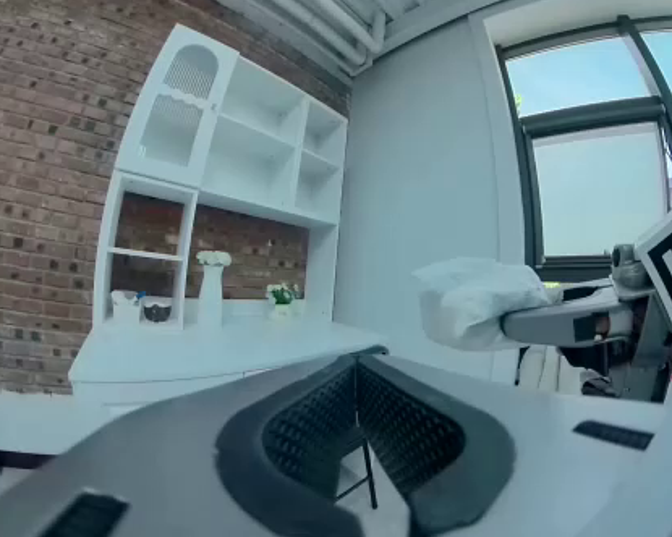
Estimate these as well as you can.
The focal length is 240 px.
Question: depth of the surface at (306, 334)
A. 98.0 centimetres B. 487.4 centimetres C. 167.3 centimetres D. 285.5 centimetres
Answer: A

Question: Is the surface at (454, 207) further away from the camera than the surface at (459, 270)?
A. No B. Yes
Answer: B

Question: From this vantage point, how far off is the surface at (538, 70)?
A. 94.1 centimetres B. 47.3 centimetres
Answer: A

Question: Along the viewing direction, how far away is the surface at (347, 149)?
A. 39.5 centimetres B. 81.7 centimetres C. 348.5 centimetres D. 168.7 centimetres
Answer: D

Question: Quick one: the surface at (381, 29) or the surface at (214, 125), which is farther out from the camera?
A. the surface at (381, 29) B. the surface at (214, 125)
Answer: A

Question: In three-dimensional space, how far apart are the surface at (214, 125) and the surface at (347, 149)?
A. 53.4 centimetres B. 12.3 centimetres C. 25.6 centimetres D. 111.3 centimetres
Answer: D

Question: What is the Euclidean distance between the surface at (459, 270) and the surface at (538, 70)?
A. 100.2 centimetres B. 181.0 centimetres
Answer: B

Question: Now find how far the surface at (381, 29) is from the surface at (454, 207).
A. 206.7 centimetres B. 140.1 centimetres
Answer: B

